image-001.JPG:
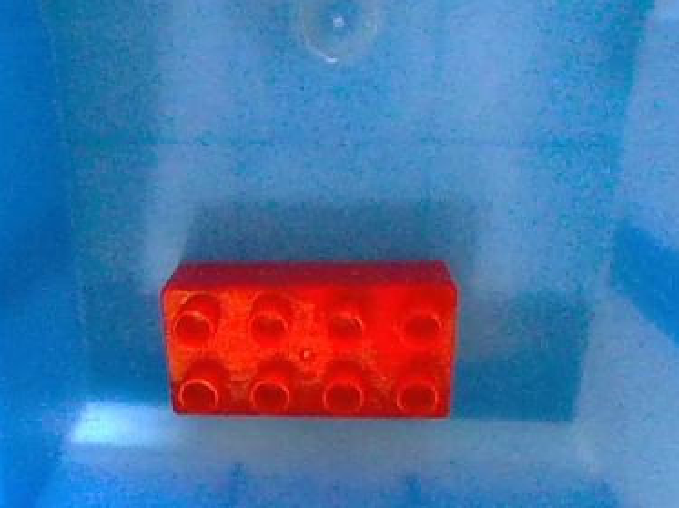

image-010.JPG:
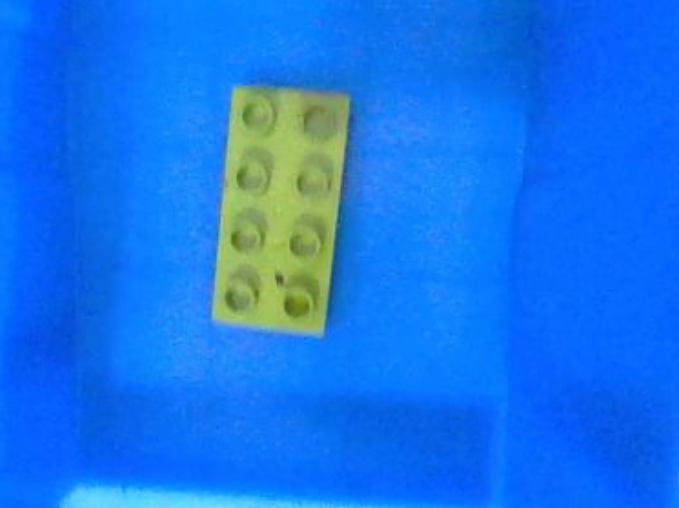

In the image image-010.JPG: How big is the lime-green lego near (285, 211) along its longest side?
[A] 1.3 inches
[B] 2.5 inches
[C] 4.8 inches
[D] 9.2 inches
B
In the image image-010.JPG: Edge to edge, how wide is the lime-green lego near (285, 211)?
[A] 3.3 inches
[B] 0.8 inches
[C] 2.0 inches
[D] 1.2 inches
D
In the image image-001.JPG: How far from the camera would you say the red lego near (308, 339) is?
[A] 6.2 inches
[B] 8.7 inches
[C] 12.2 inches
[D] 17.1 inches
A
